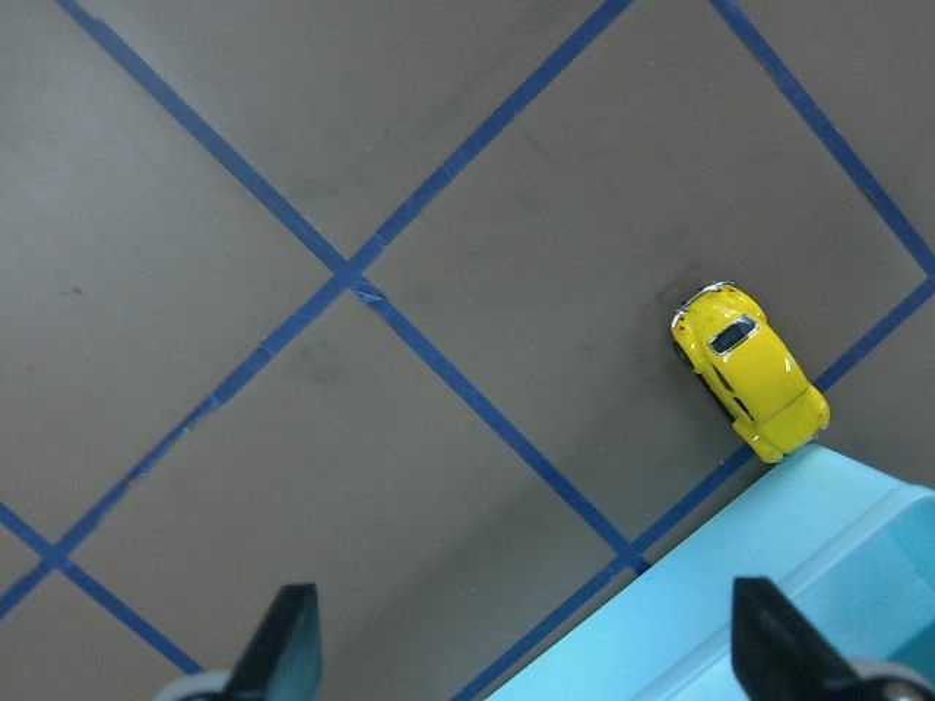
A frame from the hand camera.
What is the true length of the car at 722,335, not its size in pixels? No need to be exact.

approximately 4 inches

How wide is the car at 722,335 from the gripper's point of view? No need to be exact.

approximately 2 inches

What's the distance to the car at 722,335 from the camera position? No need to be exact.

approximately 14 inches

